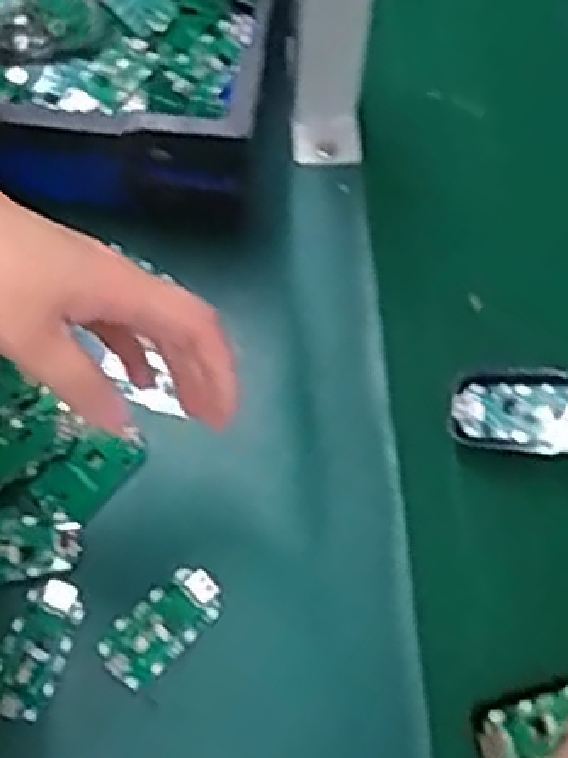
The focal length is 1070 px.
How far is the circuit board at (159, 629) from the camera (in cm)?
53.2
